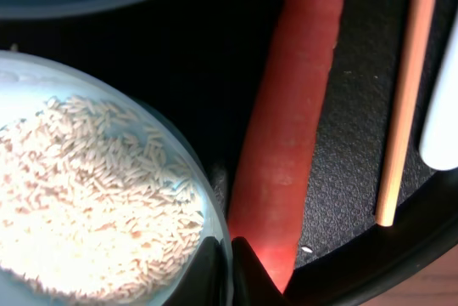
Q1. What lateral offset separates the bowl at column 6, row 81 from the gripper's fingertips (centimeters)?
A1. left: 7.1

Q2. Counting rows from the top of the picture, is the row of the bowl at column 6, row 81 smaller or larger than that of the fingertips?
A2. smaller

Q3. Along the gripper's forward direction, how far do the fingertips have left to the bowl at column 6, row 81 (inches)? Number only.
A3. 0.8

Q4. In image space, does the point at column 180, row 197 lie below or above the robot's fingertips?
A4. above

